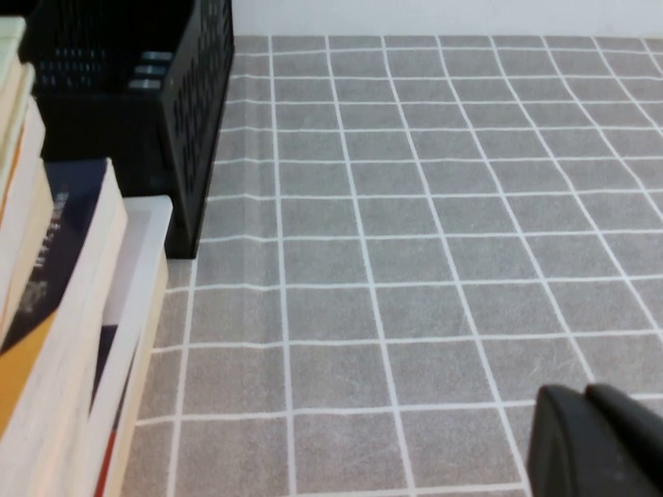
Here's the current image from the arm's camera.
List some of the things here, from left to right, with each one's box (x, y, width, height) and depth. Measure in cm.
- black plastic basket: [0, 0, 234, 258], 47.0 cm
- book: [0, 159, 126, 338], 19.3 cm
- book: [0, 98, 53, 247], 20.3 cm
- book: [71, 197, 101, 299], 26.1 cm

